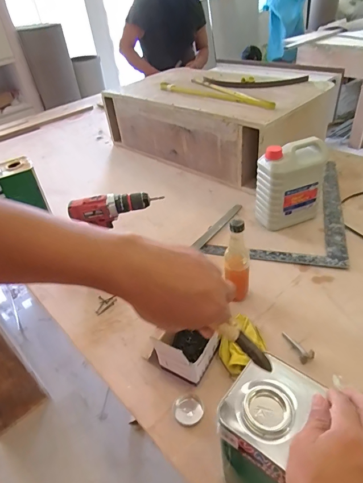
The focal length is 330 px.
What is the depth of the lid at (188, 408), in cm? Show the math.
Edges: (189, 393), (189, 427)
True size: about 6.0 cm
Apparent size = 427 - 393 = 34 px
Distance = focal length * true size / apparent size = 330 * 6.0 / 34 = 58.2 cm
